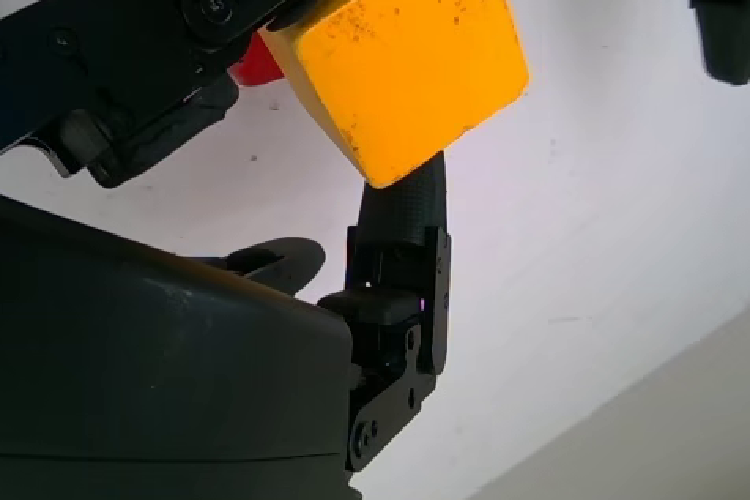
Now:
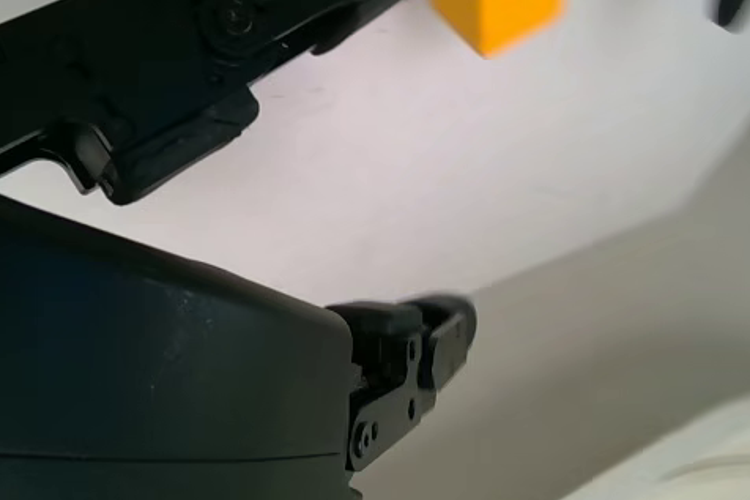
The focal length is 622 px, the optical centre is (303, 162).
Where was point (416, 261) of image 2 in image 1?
[414, 452]
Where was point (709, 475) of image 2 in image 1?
out of view
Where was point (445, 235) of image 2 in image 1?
[442, 411]
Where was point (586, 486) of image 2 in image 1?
out of view
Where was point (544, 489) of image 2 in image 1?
out of view
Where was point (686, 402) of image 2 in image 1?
out of view
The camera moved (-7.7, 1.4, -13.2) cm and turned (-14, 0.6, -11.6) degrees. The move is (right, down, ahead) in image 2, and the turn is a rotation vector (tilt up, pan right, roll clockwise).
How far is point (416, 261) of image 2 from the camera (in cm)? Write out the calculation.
In image 1: (414, 452)
Lens distortion: small
With the camera's turn undone = (414, 452) rotated by (14, -0.6, 11.6) degrees = (358, 297)
Parallax in x = 358 - 416 = -58 px
Pixels from centre = 358 - 303 = 55 px
Depth = (focal length × move right - pixels from centre × move ahead) / parallax = (622 × (-7.7) - 55 × (-13.2)) / (-58) = (-4789.4 - (-726)) / (-58) = -4063.4 / (-58) = 70.1 cm
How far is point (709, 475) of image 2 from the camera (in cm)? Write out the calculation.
In image 1: out of view, so can't triangulate
Estimated depth ≈ 89.8 cm
